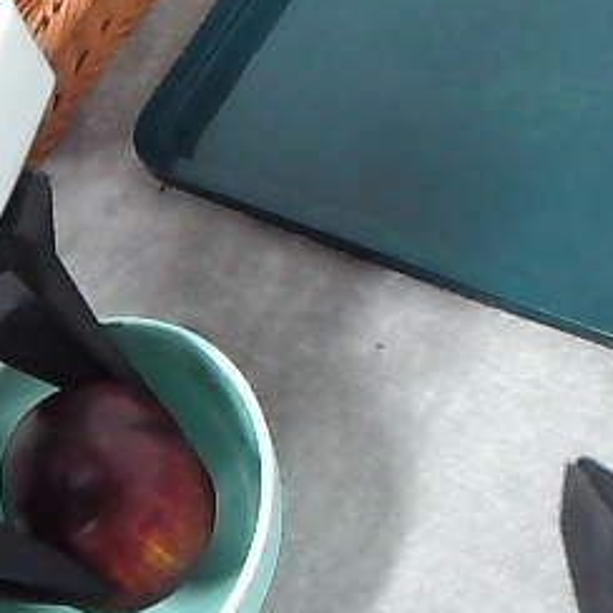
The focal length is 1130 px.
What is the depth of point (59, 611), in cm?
33.8
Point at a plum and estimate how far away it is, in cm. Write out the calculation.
Pixel: (101, 476)
Endpoints: (34, 407), (187, 573)
Size in the image = √((187 − 34)² + (573 − 407)²) = 226 px
Physical size ≈ 6.1 cm
Depth = focal length × physical size ÷ size in the image = 1130 × 6.1 ÷ 226 = 30.5 cm
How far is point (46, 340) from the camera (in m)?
0.301
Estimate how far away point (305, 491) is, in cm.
36.5
